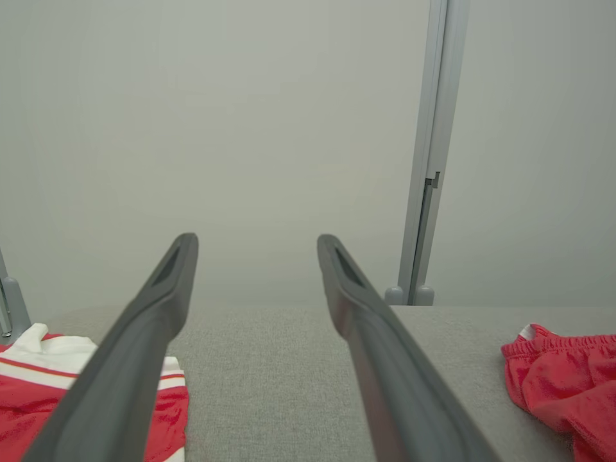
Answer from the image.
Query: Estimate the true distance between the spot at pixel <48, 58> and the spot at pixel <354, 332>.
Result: Approximately 78.2 centimeters.
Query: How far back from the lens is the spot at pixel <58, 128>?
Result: Approximately 57.8 centimeters.
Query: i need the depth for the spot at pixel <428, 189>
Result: Approximately 68.3 centimeters.
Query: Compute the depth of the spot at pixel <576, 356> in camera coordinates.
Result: Approximately 26.6 centimeters.
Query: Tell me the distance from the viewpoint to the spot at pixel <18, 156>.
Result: Approximately 59.1 centimeters.
